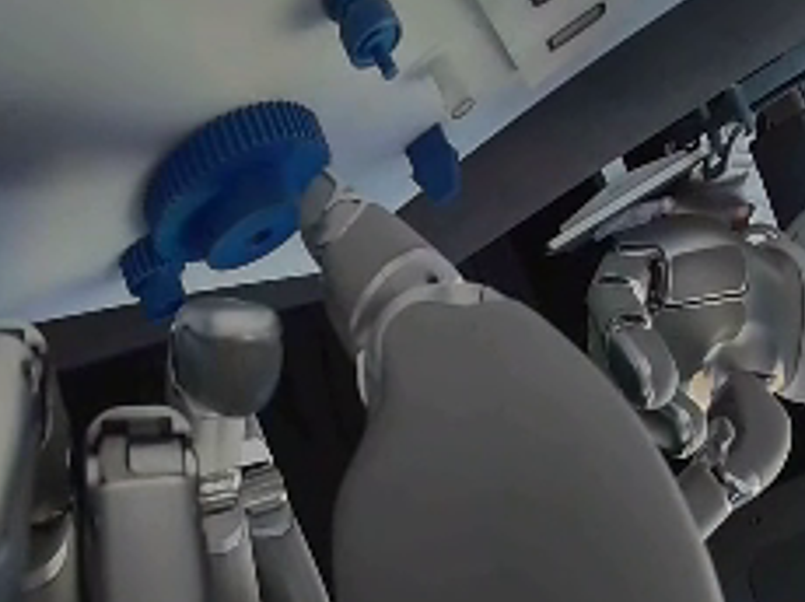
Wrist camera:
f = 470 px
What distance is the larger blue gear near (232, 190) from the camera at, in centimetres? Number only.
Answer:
13
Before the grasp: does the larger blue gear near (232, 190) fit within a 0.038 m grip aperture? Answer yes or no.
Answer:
No.
